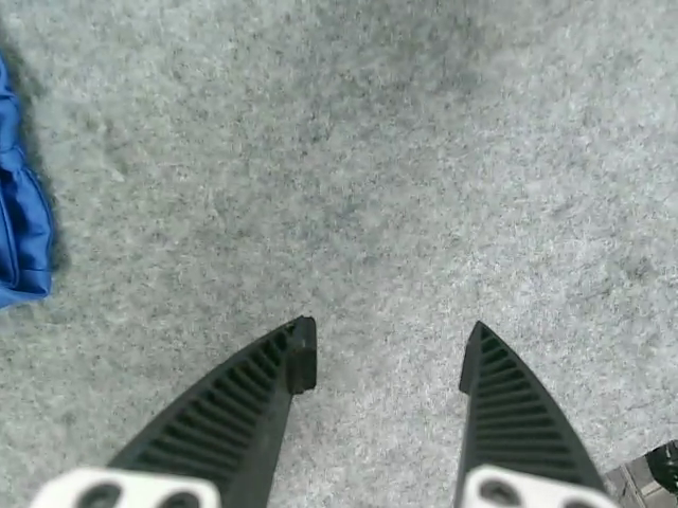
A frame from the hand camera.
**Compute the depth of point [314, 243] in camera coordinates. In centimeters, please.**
23.0

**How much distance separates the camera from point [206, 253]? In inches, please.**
8.9

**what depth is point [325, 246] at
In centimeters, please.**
23.0

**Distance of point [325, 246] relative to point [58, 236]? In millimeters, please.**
122

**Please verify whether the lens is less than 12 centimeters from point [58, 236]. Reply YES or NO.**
NO

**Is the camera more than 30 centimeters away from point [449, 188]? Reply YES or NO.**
NO

